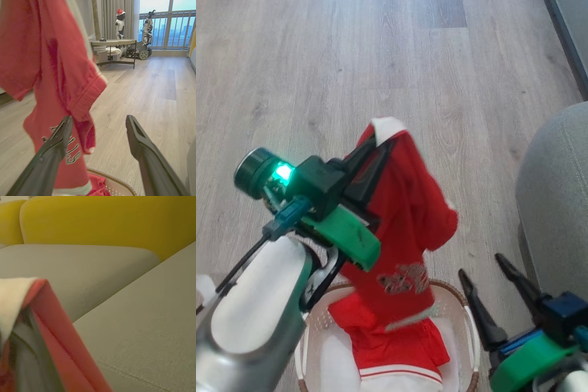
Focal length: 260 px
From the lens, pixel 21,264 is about 1.26 m away.
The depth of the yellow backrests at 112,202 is 1.35 m.
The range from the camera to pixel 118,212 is 1.35 m.
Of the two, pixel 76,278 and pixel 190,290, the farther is pixel 76,278.
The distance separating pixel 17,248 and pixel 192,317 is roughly 1.24 m.
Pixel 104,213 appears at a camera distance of 1.41 m.
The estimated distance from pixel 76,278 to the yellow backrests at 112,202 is 0.55 m.
